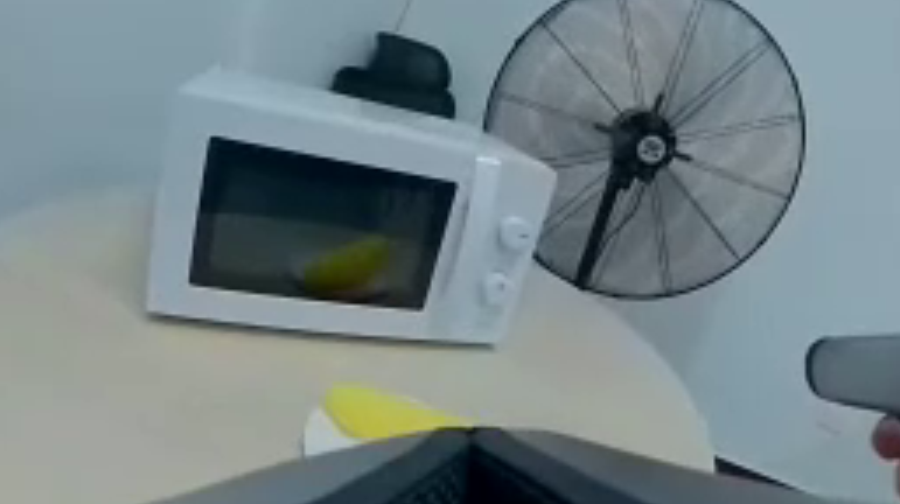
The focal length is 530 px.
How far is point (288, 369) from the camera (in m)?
0.52
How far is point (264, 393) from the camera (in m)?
0.47
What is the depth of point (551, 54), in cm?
119.8
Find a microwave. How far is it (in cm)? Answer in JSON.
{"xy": [316, 215], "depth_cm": 55.0}
